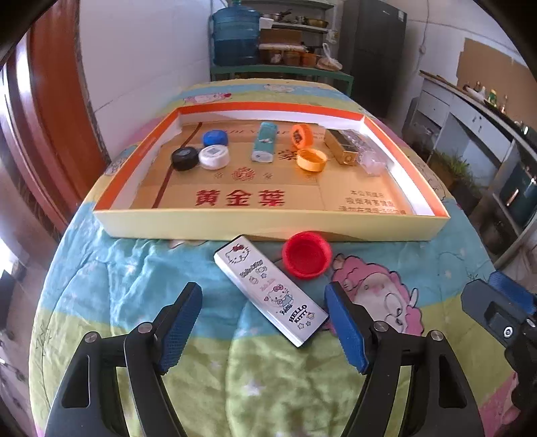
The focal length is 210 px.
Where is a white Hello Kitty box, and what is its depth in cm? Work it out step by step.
Position in the image: (275, 294)
Endpoints: (253, 304), (283, 273)
Size in the image = √((283 − 253)² + (304 − 273)²) = 43 px
True size ≈ 2.5 cm
Distance = focal length × true size ÷ size in the image = 210 × 2.5 ÷ 43 = 12.2 cm
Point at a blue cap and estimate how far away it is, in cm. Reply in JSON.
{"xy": [213, 137], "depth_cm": 21.2}
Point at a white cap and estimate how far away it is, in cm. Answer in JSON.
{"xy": [213, 157], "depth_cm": 18.5}
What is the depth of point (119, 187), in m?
0.153
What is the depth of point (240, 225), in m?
0.131
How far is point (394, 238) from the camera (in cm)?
14.7
